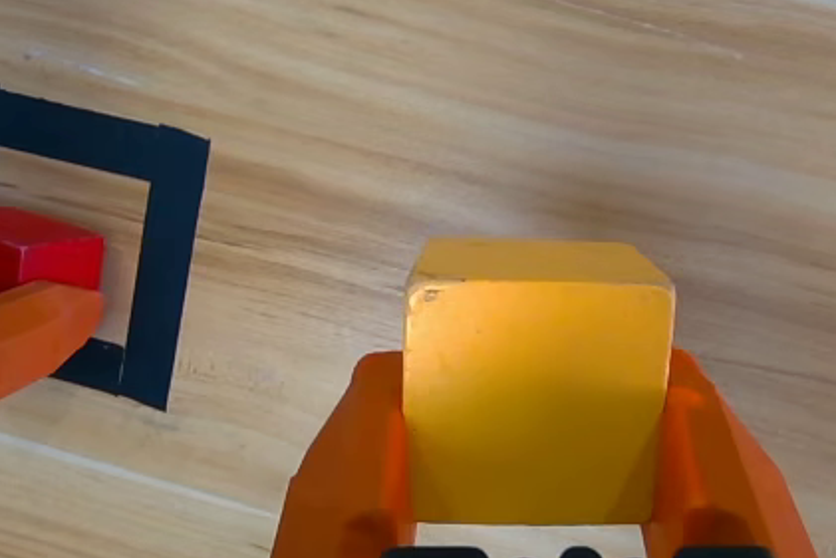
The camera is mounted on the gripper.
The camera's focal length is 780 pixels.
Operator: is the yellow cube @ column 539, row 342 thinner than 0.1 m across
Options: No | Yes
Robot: Yes
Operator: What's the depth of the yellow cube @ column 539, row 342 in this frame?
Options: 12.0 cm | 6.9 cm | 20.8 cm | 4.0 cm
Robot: 12.0 cm
